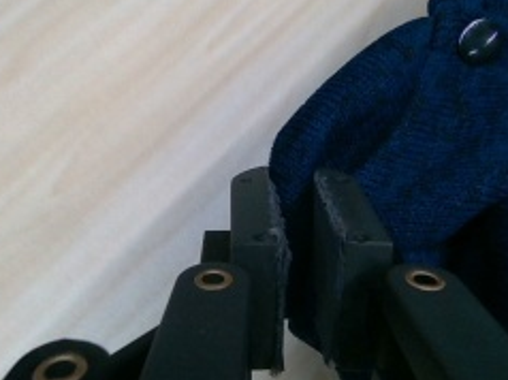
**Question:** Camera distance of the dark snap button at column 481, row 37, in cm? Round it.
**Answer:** That's 13 centimetres.

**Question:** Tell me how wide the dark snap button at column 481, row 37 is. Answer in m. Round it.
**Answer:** About 0.01 metres.

